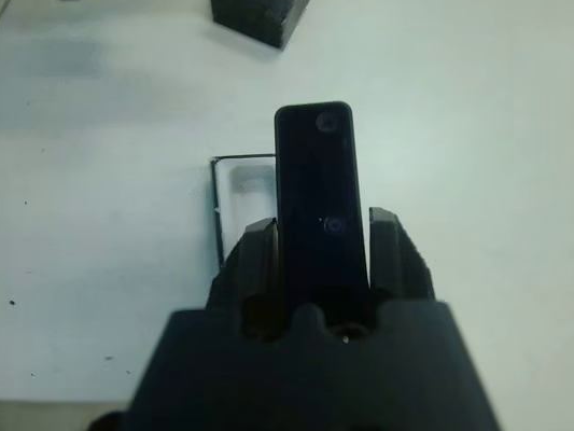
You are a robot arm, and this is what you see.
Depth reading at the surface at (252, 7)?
Roughly 21.6 centimeters.
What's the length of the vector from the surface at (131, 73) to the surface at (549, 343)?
Roughly 32.7 centimeters.
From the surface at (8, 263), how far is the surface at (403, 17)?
Roughly 31.9 centimeters.
